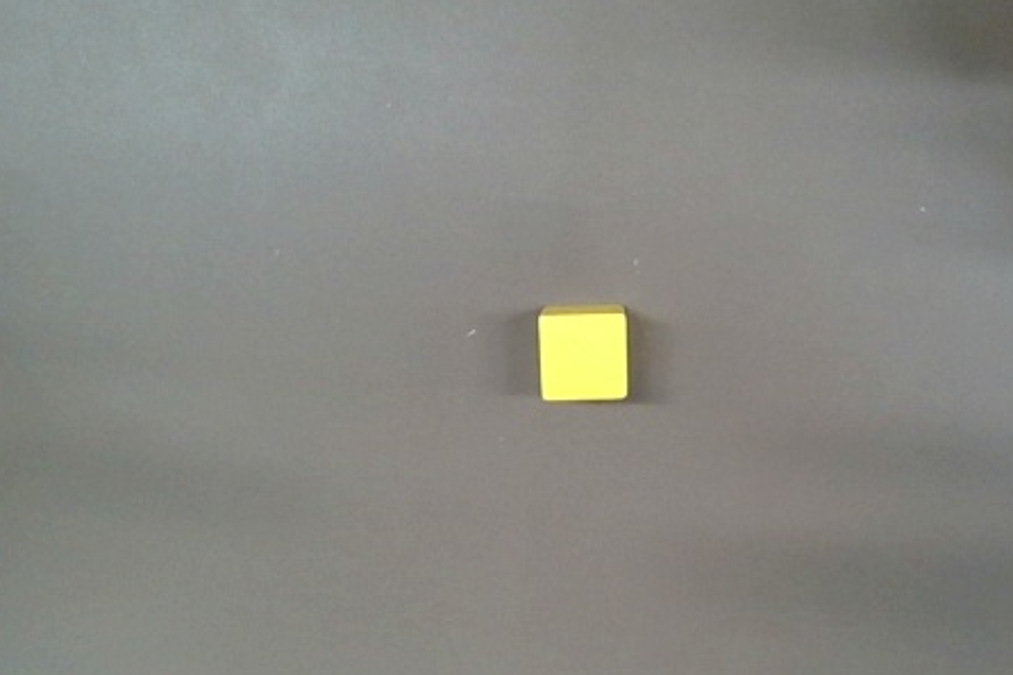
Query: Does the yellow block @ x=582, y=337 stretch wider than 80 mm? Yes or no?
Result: no
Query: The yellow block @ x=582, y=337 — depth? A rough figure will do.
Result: about 501 mm
